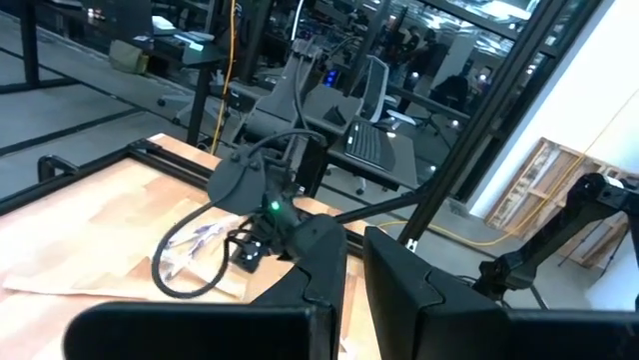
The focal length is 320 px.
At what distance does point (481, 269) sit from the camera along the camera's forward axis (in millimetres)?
822

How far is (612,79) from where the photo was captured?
2831 mm

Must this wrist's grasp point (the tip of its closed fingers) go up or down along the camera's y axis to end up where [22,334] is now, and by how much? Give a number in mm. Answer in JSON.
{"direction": "down", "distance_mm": 182}

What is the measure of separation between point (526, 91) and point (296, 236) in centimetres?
369.6

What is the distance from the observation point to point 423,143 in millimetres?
3740

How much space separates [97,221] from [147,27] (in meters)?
1.909

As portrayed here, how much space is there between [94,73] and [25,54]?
803 mm

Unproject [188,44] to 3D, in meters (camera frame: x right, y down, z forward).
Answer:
(-0.929, -0.960, 2.219)

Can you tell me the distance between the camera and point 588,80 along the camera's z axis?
9.465 feet

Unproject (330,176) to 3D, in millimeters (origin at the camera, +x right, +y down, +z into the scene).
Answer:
(83, -68, 3153)

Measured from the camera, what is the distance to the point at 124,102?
2.986m

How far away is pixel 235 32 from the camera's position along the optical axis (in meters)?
2.436

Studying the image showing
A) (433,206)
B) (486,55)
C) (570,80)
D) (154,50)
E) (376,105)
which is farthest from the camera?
(486,55)

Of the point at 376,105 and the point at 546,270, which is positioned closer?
the point at 376,105

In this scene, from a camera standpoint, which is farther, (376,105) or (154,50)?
(376,105)

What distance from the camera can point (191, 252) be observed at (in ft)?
2.106

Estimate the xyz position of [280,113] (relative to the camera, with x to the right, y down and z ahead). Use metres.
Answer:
(-0.061, -0.101, 0.465)

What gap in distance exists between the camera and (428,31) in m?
3.388

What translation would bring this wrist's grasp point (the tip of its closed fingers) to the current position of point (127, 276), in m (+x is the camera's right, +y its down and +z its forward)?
(-0.346, 0.141, 0.442)

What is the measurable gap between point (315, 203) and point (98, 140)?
2186 millimetres

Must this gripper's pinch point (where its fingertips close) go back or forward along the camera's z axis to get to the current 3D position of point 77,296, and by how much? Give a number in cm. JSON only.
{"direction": "forward", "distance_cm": 38.3}

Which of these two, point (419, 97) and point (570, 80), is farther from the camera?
point (419, 97)

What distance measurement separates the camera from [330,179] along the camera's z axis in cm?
308.7

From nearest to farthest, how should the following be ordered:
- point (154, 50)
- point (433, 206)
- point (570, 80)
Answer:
point (433, 206) < point (154, 50) < point (570, 80)

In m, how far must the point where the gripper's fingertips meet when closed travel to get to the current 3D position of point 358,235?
0.786

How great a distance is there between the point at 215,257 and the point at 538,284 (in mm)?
3148

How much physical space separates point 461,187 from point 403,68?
1.501 metres
